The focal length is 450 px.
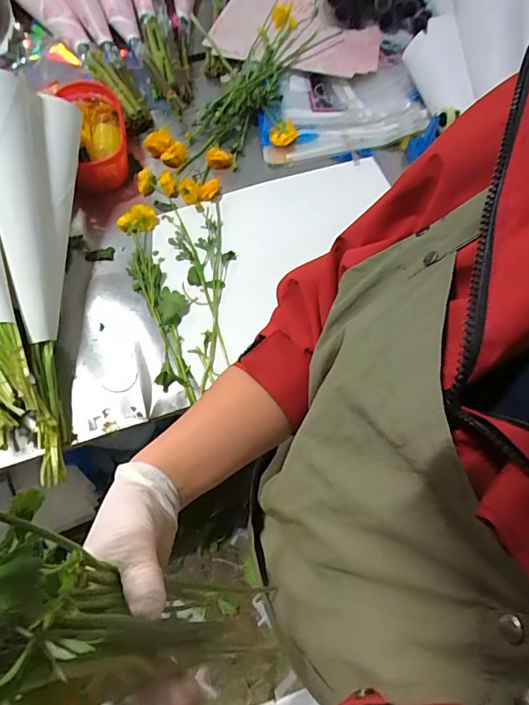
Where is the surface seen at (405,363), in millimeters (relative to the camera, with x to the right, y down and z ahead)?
(68, 5, 216)

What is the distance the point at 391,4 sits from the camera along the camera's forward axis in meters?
1.033

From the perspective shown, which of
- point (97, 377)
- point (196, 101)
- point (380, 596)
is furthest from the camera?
point (196, 101)

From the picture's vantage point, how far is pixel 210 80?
1.035 m

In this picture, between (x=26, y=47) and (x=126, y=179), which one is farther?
(x=26, y=47)

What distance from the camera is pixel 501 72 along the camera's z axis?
878mm

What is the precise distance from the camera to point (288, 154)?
3.016 ft

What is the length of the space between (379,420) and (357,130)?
0.902m

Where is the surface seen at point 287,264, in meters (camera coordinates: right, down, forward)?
(0.052, -0.203, 1.033)

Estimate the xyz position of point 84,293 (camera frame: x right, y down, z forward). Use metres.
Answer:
(-0.328, -0.107, 0.818)

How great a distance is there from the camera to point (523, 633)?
0.167 metres

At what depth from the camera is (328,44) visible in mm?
1027

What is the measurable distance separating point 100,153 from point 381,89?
62.1 cm

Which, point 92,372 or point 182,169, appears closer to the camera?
point 92,372

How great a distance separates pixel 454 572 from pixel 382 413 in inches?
2.94

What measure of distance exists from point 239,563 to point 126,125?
3.924ft

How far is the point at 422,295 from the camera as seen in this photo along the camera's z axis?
238 mm

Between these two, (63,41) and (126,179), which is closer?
(126,179)

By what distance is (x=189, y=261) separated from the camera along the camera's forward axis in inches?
32.77

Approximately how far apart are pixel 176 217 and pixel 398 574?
31.28 inches

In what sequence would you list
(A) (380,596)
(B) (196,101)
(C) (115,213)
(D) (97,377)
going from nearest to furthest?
(A) (380,596), (D) (97,377), (C) (115,213), (B) (196,101)

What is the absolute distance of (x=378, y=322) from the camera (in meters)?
0.247

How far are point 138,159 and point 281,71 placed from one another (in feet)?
1.229
